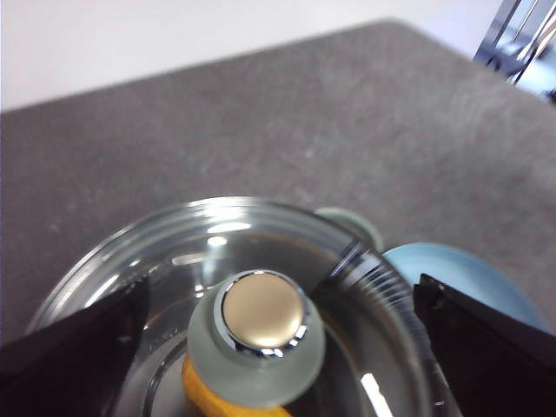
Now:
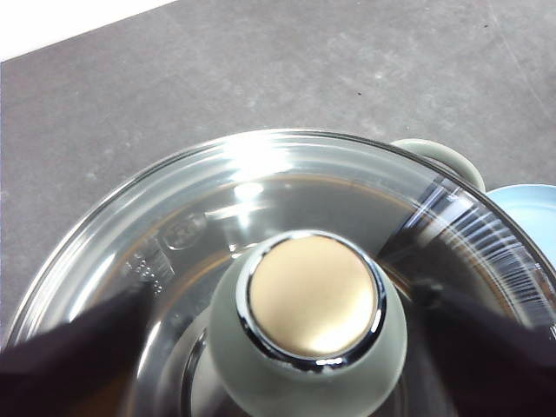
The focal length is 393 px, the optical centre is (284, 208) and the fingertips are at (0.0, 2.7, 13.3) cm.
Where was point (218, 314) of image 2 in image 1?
[197, 326]
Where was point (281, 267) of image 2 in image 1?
[244, 291]
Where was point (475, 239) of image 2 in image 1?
[382, 289]
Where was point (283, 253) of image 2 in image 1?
[246, 282]
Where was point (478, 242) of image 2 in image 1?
[383, 292]
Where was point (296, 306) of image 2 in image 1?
[253, 316]
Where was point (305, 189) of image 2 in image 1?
[253, 244]
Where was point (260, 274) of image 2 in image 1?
[230, 296]
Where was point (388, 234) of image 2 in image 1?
[318, 280]
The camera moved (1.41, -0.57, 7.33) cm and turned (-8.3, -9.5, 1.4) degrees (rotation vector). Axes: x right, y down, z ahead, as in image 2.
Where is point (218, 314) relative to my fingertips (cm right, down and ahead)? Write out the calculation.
In image 1: (197, 326)
Lens distortion: small
With the camera's turn undone = (197, 326) rotated by (8.3, 9.5, -1.4) degrees = (267, 265)
Disparity in x = 267 − 218 = 49 px
Pixels from centre = 267 − 284 = -17 px
Depth = (focal length × move right − pixels from centre × move ahead) / disparity = (393 × 1.41 − (-17) × 7.33) / 49 = (554.13 − (-124.61)) / 49 = 678.74 / 49 = 13.9 cm
Right of the camera = (x − centre x) × depth / focal length = (218 − 284) × 13.9 / 393 = -2.3 cm
Down from the camera = (y − centre y) × depth / focal length = (314 − 208) × 13.9 / 393 = 3.7 cm
From the fingertips = (right, down, depth) − fingertips = (-2.3, 3.7, 13.9) − (0.0, 2.7, 13.3) = (-2.3, 1.0, 0.6) cm
Is that point where the fingertips would close? maybe
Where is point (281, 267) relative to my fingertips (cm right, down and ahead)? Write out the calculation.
In image 1: (244, 291)
Lens distortion: small
With the camera's turn undone = (244, 291) rotated by (8.3, 9.5, -1.4) degrees = (311, 233)
Disparity in y = 233 − 267 = -34 px
Pixels from centre = 233 − 208 = 25 px
Depth = (focal length × move down − pixels from centre × move ahead) / disparity = (393 × (-0.57) − 25 × 7.33) / (-34) = (-224.01 − 183.25) / (-34) = -407.26 / (-34) = 12.0 cm
Right of the camera = (x − centre x) × depth / focal length = (281 − 284) × 12.0 / 393 = -0.1 cm
Down from the camera = (y − centre y) × depth / focal length = (267 − 208) × 12.0 / 393 = 1.8 cm
From the fingertips = (right, down, depth) − fingertips = (-0.1, 1.8, 12.0) − (0.0, 2.7, 13.3) = (-0.1, -0.9, -1.3) cm
Is that point where the fingertips would close? maybe
